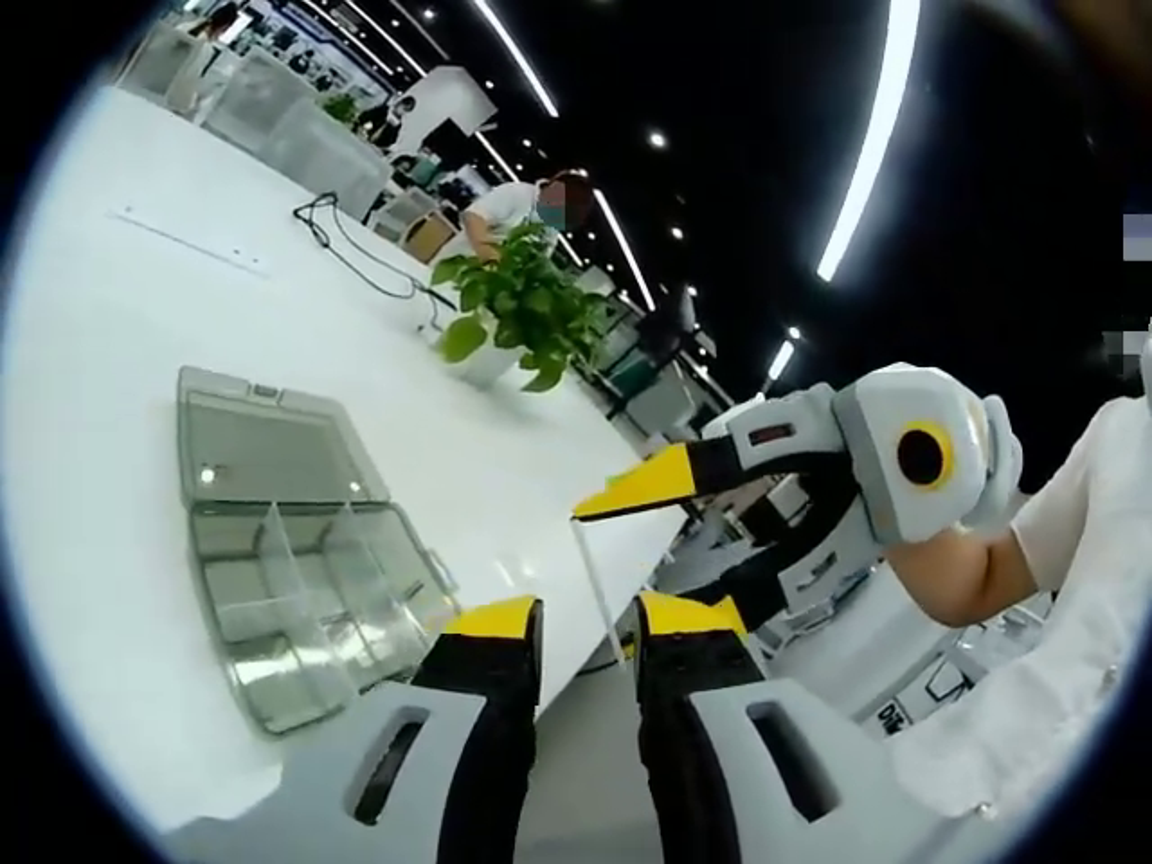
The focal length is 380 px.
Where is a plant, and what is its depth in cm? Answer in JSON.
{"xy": [517, 296], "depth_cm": 61.7}
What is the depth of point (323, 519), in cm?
19.1
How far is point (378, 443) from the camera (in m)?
0.34
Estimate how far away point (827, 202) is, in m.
2.06
